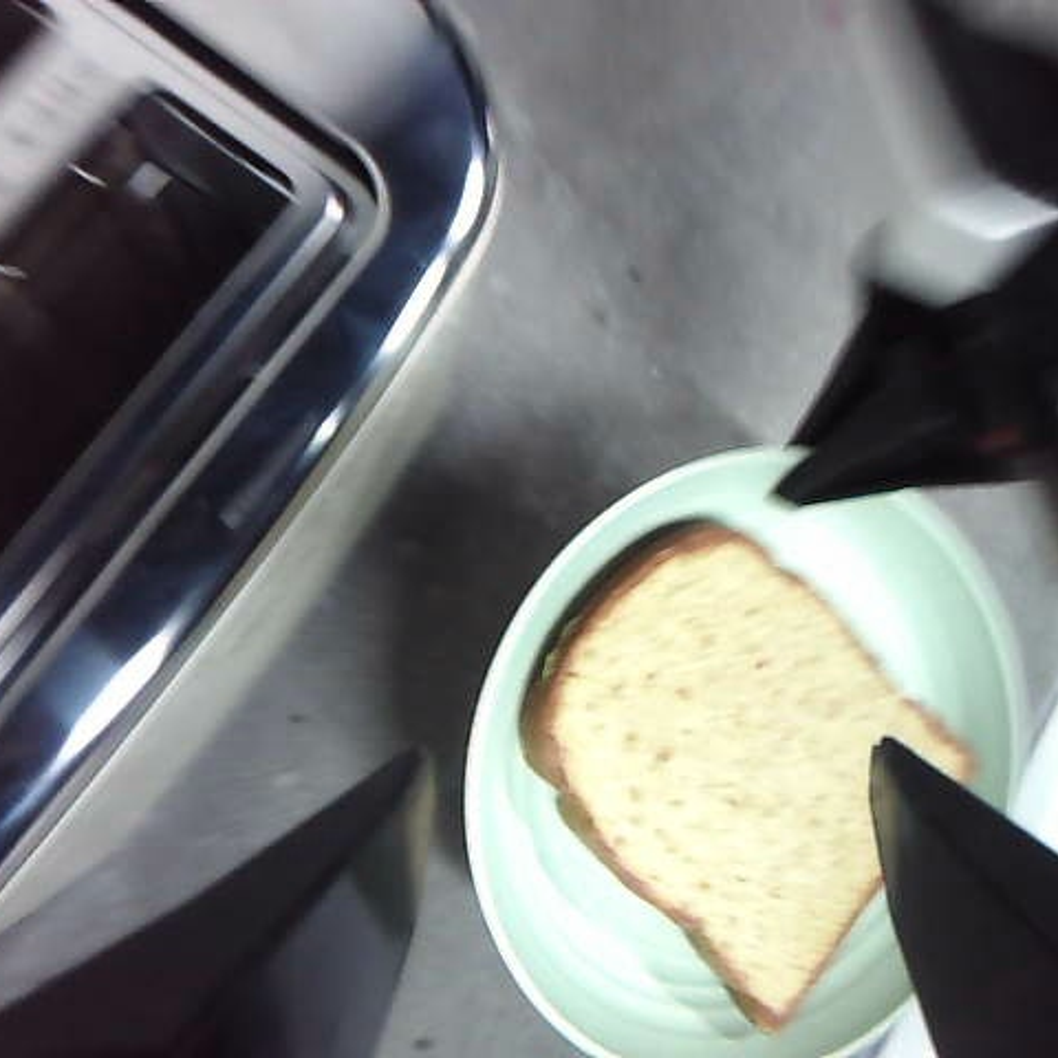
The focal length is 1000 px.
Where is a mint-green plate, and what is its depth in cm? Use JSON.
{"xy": [602, 964], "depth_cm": 31.8}
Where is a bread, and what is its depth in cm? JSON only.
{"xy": [706, 717], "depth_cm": 30.2}
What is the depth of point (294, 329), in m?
0.20
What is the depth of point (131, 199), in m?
0.22
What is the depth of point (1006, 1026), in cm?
8.6
